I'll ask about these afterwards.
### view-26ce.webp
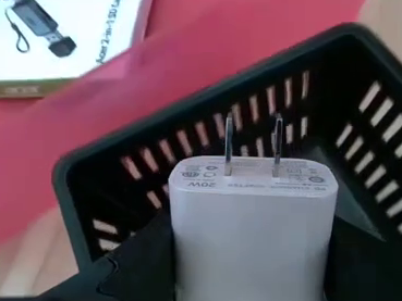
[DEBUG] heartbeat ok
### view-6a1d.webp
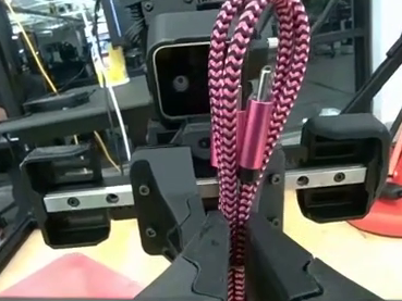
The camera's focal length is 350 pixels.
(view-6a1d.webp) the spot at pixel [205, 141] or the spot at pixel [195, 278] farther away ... The spot at pixel [205, 141].
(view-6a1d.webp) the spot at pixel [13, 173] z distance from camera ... 2.257 m.
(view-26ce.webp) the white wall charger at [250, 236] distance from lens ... 0.087 m.
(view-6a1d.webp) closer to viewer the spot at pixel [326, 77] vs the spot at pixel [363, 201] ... The spot at pixel [363, 201].
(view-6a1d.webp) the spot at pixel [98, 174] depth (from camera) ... 0.190 m.
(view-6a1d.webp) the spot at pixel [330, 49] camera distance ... 3.569 m.
